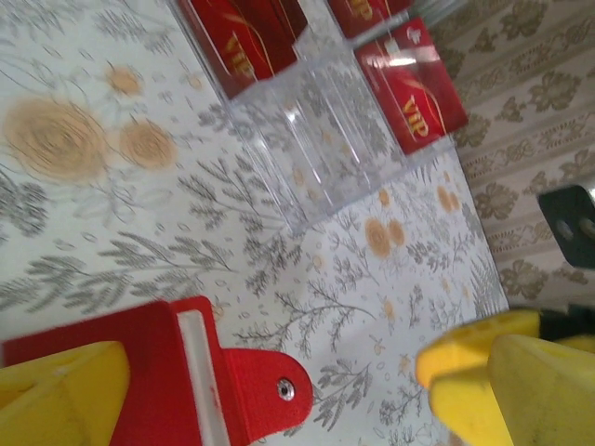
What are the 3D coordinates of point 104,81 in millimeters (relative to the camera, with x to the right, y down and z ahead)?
(-103, -75, 189)

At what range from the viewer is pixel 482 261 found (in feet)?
1.796

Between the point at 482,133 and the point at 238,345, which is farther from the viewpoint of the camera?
the point at 482,133

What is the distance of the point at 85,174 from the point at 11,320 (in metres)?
0.069

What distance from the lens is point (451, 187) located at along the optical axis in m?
0.550

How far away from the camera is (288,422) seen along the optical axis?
169 millimetres

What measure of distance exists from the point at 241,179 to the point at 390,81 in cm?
13.2

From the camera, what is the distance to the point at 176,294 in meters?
0.181

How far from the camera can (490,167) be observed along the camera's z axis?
640 millimetres

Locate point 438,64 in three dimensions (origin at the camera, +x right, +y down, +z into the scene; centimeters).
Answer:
(10.1, -11.6, 26.3)

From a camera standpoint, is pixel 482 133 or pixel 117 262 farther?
pixel 482 133

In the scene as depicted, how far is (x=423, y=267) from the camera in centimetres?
39.4

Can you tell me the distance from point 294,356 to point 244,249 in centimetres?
7.3

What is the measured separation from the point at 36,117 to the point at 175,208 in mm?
73

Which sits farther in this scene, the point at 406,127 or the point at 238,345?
the point at 406,127

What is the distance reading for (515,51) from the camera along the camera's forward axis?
617mm

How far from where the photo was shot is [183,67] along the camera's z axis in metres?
0.232

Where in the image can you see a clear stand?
(316,138)
